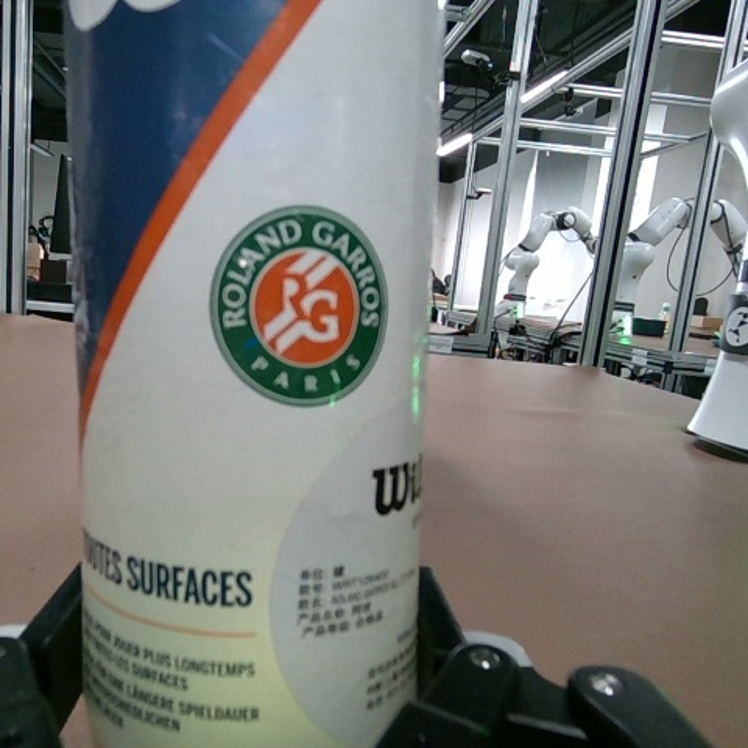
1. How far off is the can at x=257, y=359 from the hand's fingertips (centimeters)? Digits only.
9.5
